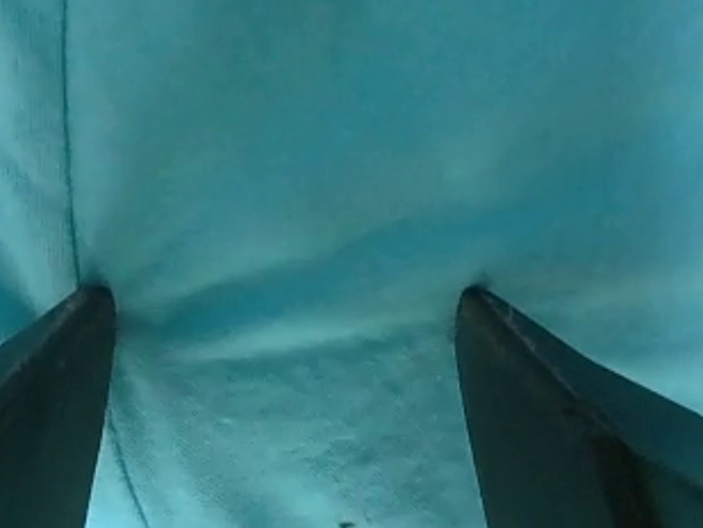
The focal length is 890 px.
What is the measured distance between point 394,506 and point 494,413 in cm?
4.5

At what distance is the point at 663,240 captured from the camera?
0.465 feet

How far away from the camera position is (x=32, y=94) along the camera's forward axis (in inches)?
5.29

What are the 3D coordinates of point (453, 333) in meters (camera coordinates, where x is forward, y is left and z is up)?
(0.151, -0.017, -0.011)

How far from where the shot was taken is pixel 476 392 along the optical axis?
13.7cm

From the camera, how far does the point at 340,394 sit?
15.8cm

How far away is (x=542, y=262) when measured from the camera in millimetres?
145

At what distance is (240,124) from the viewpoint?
5.39 inches

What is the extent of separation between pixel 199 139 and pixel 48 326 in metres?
0.037

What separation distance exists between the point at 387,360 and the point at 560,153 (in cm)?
4.6

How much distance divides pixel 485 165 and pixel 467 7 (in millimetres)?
24

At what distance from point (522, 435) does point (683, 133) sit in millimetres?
56

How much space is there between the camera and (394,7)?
0.424 ft

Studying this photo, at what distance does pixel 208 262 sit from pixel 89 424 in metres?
0.032

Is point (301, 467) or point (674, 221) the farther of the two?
point (301, 467)

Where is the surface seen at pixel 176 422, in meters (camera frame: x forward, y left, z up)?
(0.162, 0.032, -0.028)

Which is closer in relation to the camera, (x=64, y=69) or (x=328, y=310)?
(x=64, y=69)

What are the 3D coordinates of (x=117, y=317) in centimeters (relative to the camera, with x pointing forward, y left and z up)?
(15.2, 4.0, -0.9)

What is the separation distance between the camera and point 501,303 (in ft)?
0.446

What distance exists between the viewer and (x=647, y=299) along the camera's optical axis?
146 mm

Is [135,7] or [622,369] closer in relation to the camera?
[135,7]
